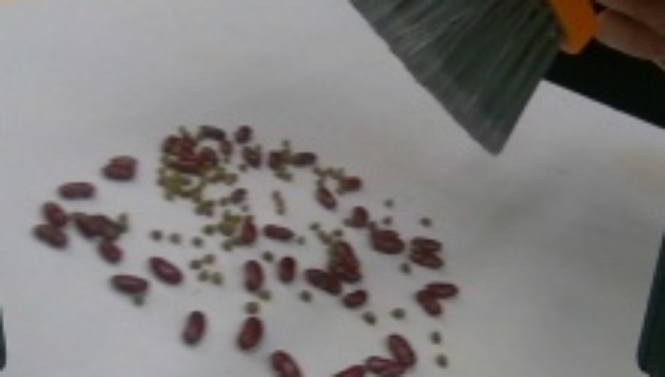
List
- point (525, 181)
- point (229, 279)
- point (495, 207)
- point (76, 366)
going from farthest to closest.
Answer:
point (525, 181), point (495, 207), point (229, 279), point (76, 366)

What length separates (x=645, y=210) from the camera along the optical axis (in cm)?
43.5

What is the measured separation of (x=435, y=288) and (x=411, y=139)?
0.495 ft

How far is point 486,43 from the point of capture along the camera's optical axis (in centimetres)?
29.3

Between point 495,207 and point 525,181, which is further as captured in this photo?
point 525,181

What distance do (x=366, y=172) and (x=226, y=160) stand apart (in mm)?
83

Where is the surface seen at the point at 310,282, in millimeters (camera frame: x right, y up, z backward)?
(-10, -42, -286)

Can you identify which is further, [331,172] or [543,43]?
[331,172]

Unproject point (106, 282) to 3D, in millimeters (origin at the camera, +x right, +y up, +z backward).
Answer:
(-91, -38, -252)

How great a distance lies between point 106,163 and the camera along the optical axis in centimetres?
31.9

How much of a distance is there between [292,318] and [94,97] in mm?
193

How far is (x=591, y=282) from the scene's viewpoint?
349 millimetres

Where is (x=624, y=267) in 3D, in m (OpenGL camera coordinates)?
(0.156, -0.044, -0.370)

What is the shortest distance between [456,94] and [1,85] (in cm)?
24.9

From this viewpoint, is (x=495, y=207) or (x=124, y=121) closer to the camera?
(x=124, y=121)

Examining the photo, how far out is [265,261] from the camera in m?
0.290

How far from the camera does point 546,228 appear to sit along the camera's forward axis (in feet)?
1.253

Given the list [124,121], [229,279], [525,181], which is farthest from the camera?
[525,181]

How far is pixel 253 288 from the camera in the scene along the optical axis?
0.272 meters

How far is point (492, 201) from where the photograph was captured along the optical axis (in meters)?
0.391

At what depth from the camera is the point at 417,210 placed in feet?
1.184

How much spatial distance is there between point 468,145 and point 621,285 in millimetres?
136

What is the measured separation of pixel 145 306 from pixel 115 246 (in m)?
0.034
